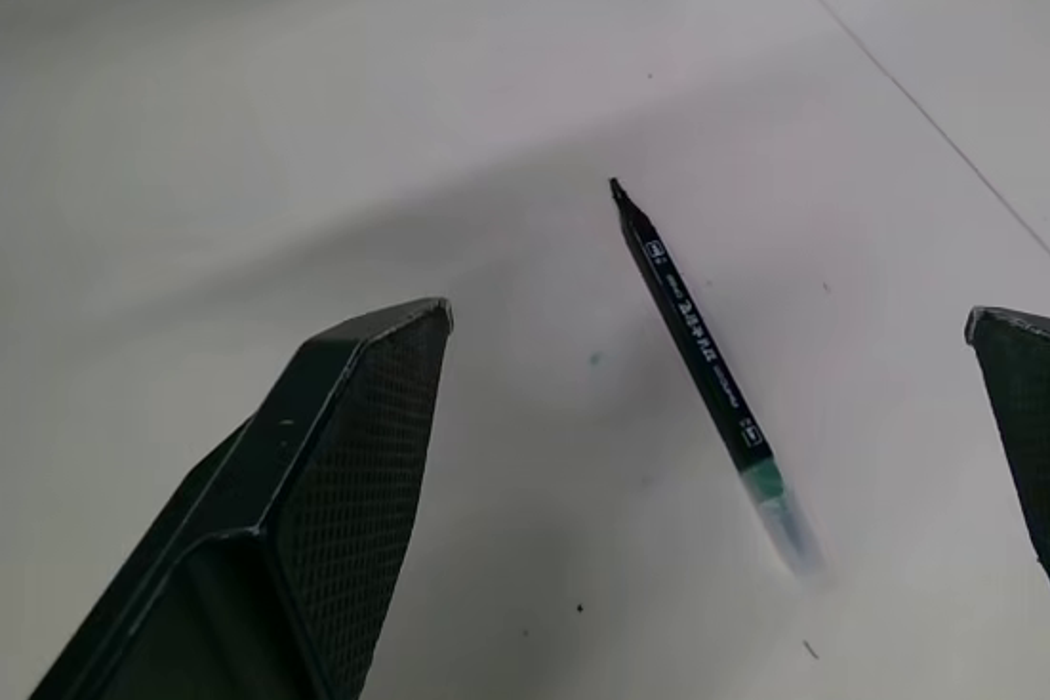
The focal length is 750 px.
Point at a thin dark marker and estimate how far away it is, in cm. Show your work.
Position in the image: (696, 350)
Edges: (618, 179), (805, 565)
Apparent span = √((805 - 618)² + (565 - 179)²) = 429 px
Actual span ≈ 13.9 cm
Distance = focal length · actual span / apparent span = 750 · 13.9 / 429 = 24.3 cm
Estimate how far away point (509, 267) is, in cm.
23.7
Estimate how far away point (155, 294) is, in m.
0.199
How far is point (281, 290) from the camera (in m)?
0.210
